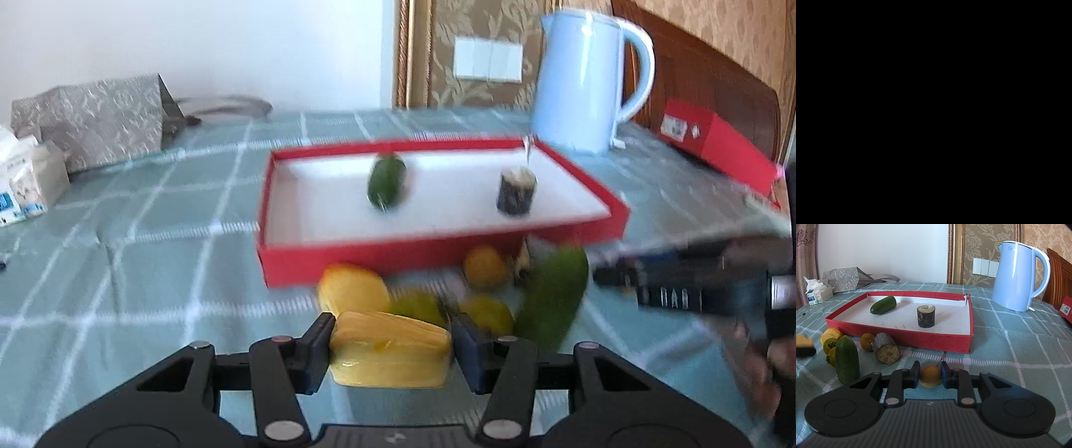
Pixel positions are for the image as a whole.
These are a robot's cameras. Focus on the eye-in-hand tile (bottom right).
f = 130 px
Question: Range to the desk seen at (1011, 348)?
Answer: The desk seen at (1011, 348) appears at a camera distance of 0.202 meters.

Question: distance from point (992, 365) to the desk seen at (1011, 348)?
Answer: The straight-line distance between point (992, 365) and the desk seen at (1011, 348) is 0.068 meters.

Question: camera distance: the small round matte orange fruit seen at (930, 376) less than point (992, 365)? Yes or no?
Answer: yes

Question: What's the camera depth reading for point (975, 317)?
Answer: By my estimate, point (975, 317) is 0.299 meters from the camera.

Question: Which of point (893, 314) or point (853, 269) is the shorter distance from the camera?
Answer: In this photo, of point (893, 314) and point (853, 269), the one closer to the camera is point (893, 314).

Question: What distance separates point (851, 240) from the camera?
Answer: From where the picture was taken, point (851, 240) is about 0.648 meters away.

